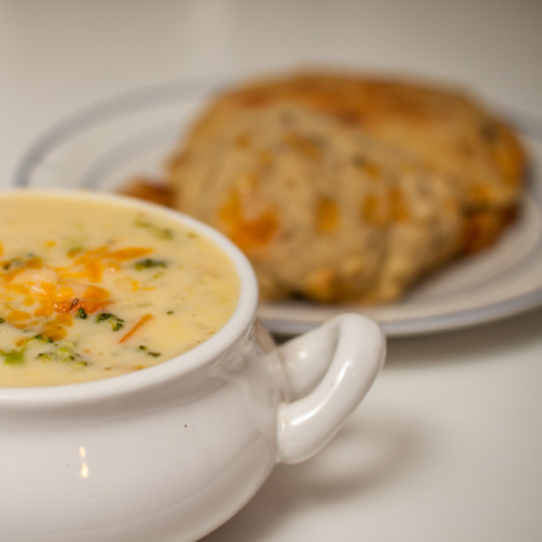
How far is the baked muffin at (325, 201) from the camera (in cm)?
51.0
